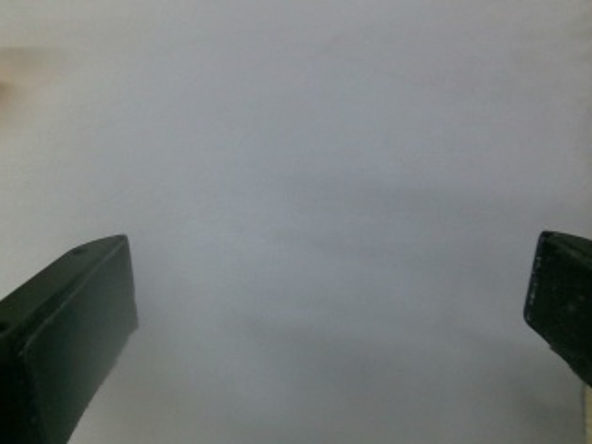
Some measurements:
Tell me how far into the scene the surface at 135,341 sits, measured from the camera.
(A) 253 millimetres
(B) 138 millimetres
(C) 75 millimetres
(D) 465 millimetres

(B) 138 millimetres

Estimate the distance from the camera to the surface at 387,252.
(A) 141 millimetres
(B) 225 millimetres

(A) 141 millimetres

Order the surface at 480,382 and the surface at 365,215 by distance to the camera: which is closest?
(A) the surface at 365,215
(B) the surface at 480,382

(B) the surface at 480,382

From where the camera is, is the surface at 374,197 the more distant one compared to the surface at 17,180?
(A) No
(B) Yes

(A) No

What's the camera depth reading for the surface at 587,413?
(A) 149 millimetres
(B) 102 millimetres

(B) 102 millimetres

what is distance between the surface at 374,197 and the surface at 387,252
(A) 48 millimetres
(B) 26 millimetres

(B) 26 millimetres

What's the spatial distance between the surface at 365,215 and the surface at 17,180?
(A) 184 millimetres
(B) 389 millimetres
(C) 87 millimetres

(A) 184 millimetres

How far apart are the surface at 480,382 and the surface at 587,413 in real space, point to point?
(A) 52 millimetres
(B) 106 millimetres
(C) 25 millimetres
(D) 218 millimetres

(C) 25 millimetres

